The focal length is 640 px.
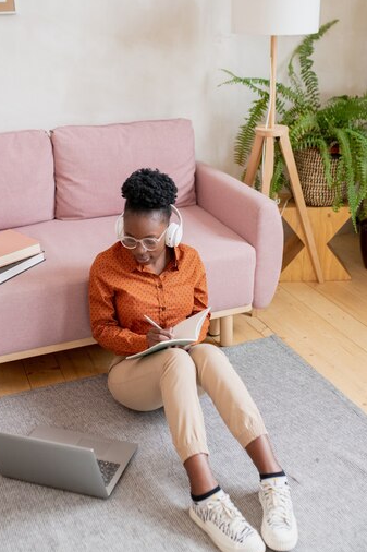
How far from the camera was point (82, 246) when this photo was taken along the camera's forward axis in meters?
2.47

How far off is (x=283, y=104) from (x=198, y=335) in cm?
157

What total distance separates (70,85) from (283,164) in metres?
1.02

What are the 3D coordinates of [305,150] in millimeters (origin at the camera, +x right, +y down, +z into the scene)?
(572, -590, 3001)

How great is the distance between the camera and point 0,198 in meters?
2.57

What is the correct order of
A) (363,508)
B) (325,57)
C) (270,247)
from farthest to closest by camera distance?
1. (325,57)
2. (270,247)
3. (363,508)

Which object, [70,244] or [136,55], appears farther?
[136,55]

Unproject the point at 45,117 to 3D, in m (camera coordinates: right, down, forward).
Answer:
(-0.62, -0.71, 2.87)

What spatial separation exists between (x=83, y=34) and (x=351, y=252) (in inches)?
70.7

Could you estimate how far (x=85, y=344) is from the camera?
2356mm

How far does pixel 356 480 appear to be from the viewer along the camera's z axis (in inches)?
74.6

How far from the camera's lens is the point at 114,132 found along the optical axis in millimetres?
2767

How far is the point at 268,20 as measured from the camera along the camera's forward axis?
99.1 inches

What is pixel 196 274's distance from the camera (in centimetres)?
213

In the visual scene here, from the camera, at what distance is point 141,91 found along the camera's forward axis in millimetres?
2988

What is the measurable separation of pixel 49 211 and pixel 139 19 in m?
0.97

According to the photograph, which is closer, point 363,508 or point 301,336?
point 363,508

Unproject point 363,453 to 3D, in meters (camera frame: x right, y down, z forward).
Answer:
(0.56, 0.55, 2.00)

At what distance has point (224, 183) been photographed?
2.71 m

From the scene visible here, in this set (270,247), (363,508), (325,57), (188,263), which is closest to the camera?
(363,508)

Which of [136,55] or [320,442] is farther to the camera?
[136,55]

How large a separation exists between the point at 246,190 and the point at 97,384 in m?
0.97

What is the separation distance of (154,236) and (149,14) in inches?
56.1
